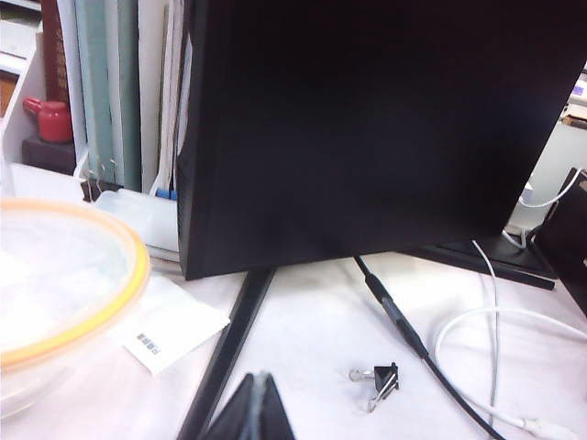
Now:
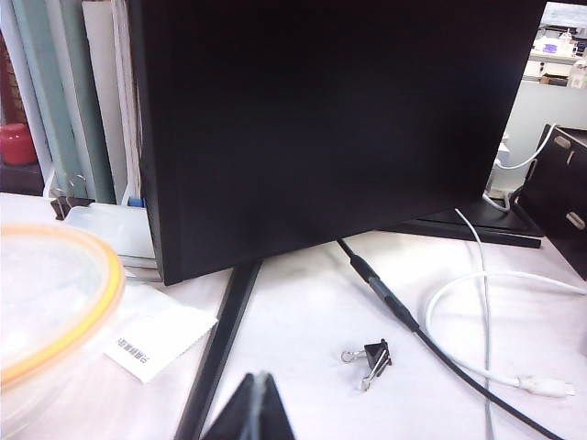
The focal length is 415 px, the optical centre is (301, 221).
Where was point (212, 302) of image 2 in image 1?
[226, 302]
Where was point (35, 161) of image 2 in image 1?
[70, 141]
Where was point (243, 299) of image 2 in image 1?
[256, 303]
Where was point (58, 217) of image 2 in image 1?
[85, 199]
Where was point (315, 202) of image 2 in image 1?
[340, 216]
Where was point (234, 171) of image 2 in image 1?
[269, 177]
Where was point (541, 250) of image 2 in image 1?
[554, 293]
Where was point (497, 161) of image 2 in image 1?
[520, 199]
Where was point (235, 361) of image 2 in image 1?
[243, 364]
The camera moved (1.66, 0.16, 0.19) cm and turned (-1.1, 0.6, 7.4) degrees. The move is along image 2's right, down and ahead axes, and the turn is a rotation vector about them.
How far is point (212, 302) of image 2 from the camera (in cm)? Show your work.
Same point in image 1: (226, 302)
Lens distortion: small
Corrected for the turn = (226, 302) rotated by (1.1, -0.6, -7.4) degrees = (232, 303)
Disparity in x = 232 - 212 = 20 px
Pixels from centre = 232 - 301 = -69 px
Depth = (focal length * move right - pixels from centre * move ahead) / disparity = (415 * 1.66 - (-69) * 0.19) / 20 = (688.9 - (-13.11)) / 20 = 702.01 / 20 = 35.1 cm
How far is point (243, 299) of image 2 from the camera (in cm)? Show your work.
Same point in image 1: (256, 303)
Lens distortion: small
Corrected for the turn = (256, 303) rotated by (1.1, -0.6, -7.4) degrees = (262, 300)
Disparity in x = 262 - 243 = 19 px
Pixels from centre = 262 - 301 = -39 px
Depth = (focal length * move right - pixels from centre * move ahead) / disparity = (415 * 1.66 - (-39) * 0.19) / 19 = (688.9 - (-7.41)) / 19 = 696.31 / 19 = 36.6 cm
